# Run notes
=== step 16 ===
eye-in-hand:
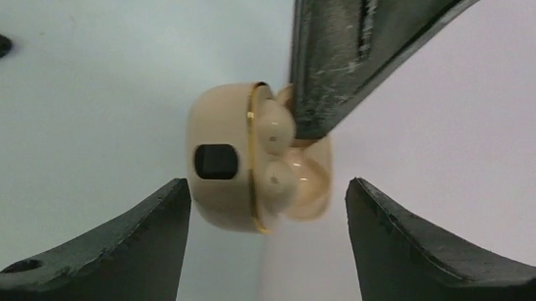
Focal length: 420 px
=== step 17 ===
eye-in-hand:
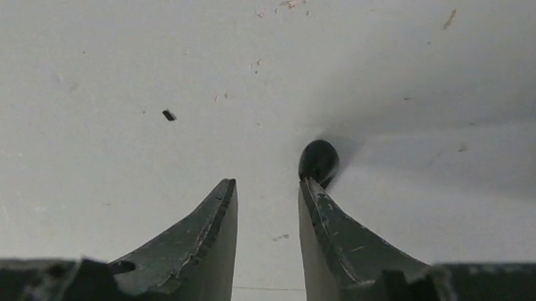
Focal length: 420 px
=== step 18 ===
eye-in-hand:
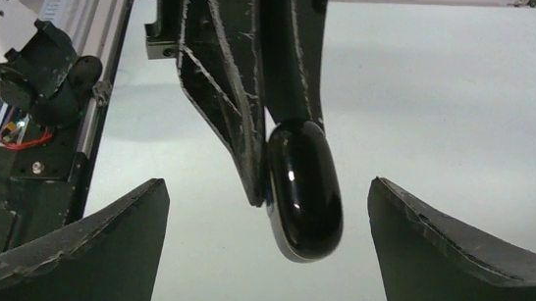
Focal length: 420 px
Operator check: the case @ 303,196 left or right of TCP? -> right
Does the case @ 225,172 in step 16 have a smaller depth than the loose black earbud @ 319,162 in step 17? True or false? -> true
